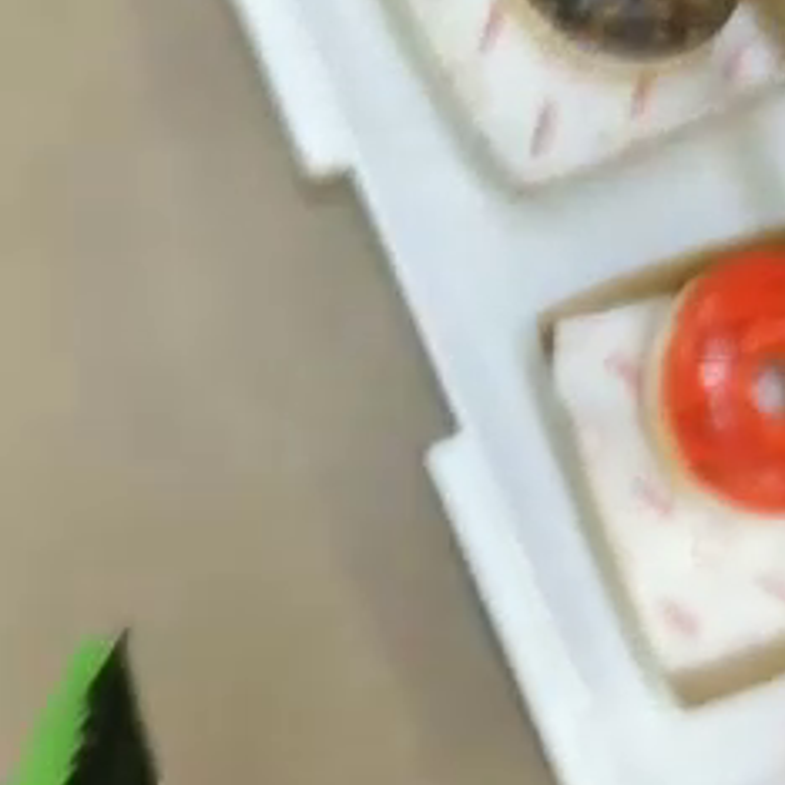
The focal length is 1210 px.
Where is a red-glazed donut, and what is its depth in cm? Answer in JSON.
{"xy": [773, 370], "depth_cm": 40.7}
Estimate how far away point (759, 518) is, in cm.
42.5
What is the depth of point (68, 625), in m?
0.386
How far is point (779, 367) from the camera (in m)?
0.407
